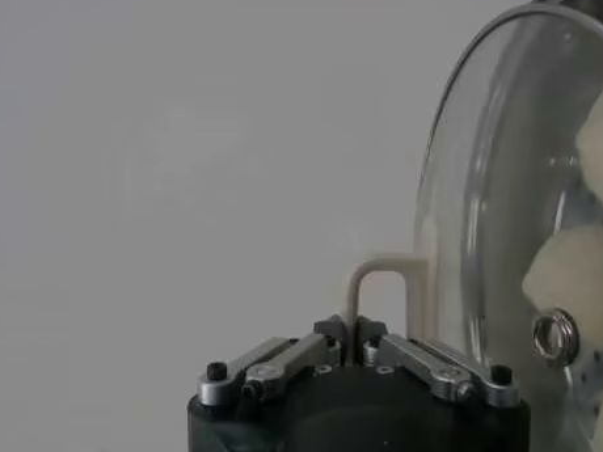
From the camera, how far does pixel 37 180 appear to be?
55.5cm

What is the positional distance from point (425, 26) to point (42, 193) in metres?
0.548

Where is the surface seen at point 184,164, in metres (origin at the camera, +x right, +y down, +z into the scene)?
(-0.149, -0.078, 0.557)

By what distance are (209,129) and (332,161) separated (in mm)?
164

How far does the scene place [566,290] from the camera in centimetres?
25.5

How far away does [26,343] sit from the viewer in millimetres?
550

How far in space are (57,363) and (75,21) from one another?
1.425 feet

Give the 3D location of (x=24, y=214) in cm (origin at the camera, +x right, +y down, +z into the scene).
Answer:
(-34.8, -1.5, 55.6)

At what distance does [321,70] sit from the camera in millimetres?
570

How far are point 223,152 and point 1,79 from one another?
0.968ft

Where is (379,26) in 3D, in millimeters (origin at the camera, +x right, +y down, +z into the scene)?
(106, -271, 578)

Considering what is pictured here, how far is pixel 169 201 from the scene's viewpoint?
554 millimetres

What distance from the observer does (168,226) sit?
553 millimetres

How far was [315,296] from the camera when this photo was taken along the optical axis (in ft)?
1.793

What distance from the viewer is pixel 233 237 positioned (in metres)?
0.552

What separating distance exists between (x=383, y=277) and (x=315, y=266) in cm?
8.9

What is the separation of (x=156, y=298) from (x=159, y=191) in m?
0.133

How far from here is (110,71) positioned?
1.843ft
